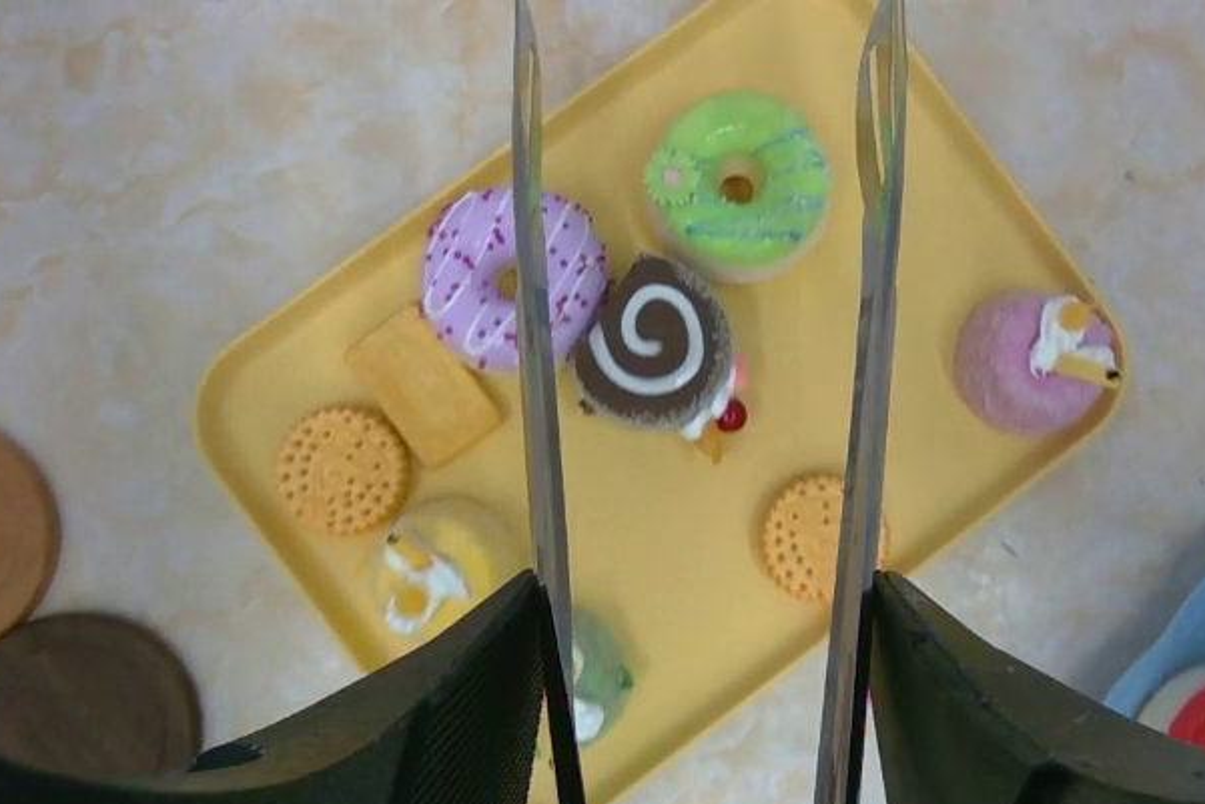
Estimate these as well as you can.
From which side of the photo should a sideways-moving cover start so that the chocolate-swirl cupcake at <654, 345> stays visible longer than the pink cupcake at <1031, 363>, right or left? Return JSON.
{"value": "right"}
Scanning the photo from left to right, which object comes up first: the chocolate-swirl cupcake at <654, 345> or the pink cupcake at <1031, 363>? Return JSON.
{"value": "the chocolate-swirl cupcake"}
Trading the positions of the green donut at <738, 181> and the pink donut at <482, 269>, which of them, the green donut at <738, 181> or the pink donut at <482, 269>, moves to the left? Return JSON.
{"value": "the green donut"}
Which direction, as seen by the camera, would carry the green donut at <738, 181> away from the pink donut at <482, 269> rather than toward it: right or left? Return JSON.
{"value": "right"}
